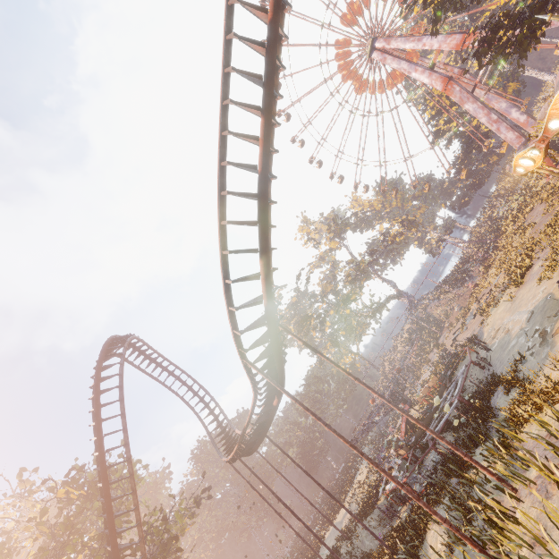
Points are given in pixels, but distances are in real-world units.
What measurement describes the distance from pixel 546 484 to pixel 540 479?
307 mm

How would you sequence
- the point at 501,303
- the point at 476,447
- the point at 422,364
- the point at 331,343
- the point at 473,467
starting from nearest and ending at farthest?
the point at 473,467 → the point at 476,447 → the point at 501,303 → the point at 422,364 → the point at 331,343

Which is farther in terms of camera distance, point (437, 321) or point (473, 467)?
point (437, 321)

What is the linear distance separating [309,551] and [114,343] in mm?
30398

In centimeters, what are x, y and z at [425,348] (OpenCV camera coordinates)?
(2269, 1075, 4444)

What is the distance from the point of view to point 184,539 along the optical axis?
60227 mm

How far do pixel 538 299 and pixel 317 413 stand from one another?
69.9 metres

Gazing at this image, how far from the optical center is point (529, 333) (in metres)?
14.8

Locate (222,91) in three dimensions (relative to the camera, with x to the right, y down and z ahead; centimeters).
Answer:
(-179, -585, 897)

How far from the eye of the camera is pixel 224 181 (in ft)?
30.9

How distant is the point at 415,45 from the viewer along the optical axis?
3613 centimetres

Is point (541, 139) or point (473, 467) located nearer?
point (541, 139)

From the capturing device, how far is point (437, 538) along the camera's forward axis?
1184 cm

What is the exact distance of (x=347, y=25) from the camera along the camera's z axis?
135 feet

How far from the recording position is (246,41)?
873 centimetres

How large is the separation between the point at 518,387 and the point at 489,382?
14.5 ft

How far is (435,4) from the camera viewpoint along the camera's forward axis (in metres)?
23.8

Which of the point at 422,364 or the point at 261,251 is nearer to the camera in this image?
the point at 261,251

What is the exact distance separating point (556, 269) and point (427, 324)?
33.3 m

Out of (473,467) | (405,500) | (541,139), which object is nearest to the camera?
(541,139)

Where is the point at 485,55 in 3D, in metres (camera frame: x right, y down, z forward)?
(16.35, -17.83, 22.88)

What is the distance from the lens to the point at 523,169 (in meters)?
8.63

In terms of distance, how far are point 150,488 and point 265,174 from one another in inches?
3125
